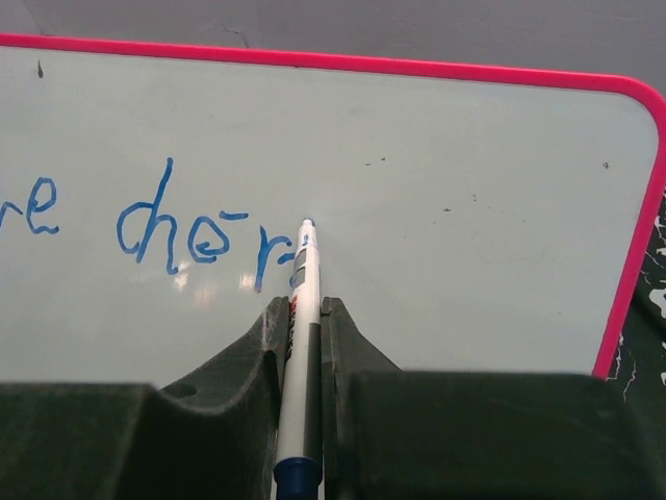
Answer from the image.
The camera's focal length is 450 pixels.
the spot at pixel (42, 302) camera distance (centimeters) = 25.0
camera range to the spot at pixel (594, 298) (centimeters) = 18.2
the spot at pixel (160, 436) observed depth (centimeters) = 4.1
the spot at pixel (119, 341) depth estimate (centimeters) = 24.3
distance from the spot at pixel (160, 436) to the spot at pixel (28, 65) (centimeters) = 24.5
